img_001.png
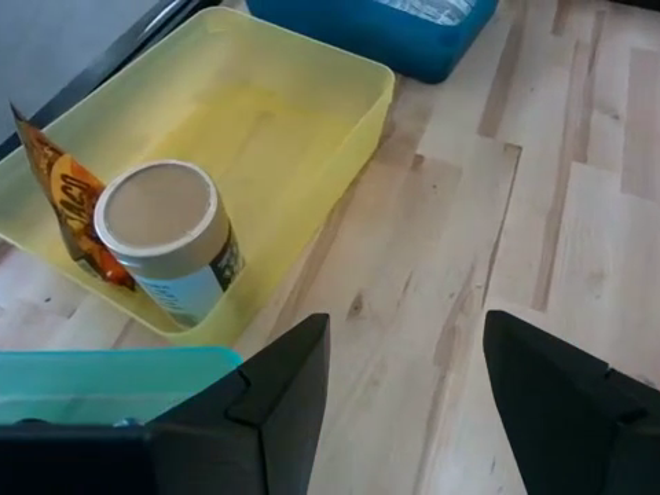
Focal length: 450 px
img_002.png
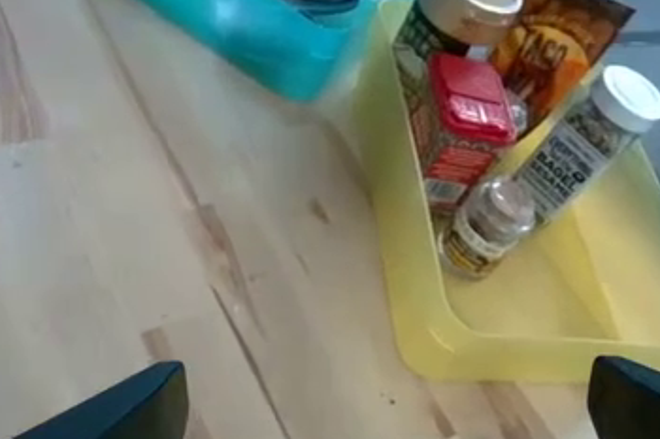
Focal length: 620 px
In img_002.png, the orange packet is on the right.
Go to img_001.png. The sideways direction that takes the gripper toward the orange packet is left.
